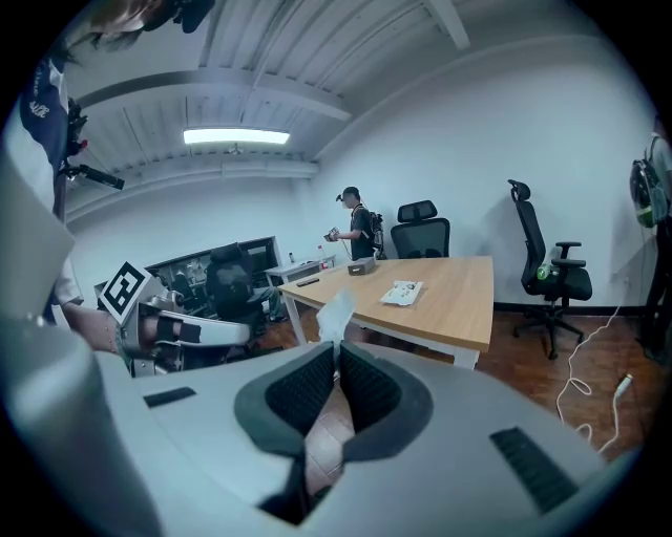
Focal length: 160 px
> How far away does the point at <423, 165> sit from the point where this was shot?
1416 mm
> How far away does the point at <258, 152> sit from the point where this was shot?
2415 mm
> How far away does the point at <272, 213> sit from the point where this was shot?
2905 mm
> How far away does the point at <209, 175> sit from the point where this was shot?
1782 mm
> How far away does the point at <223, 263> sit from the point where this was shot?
1384 mm
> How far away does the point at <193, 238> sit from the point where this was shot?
2128 mm
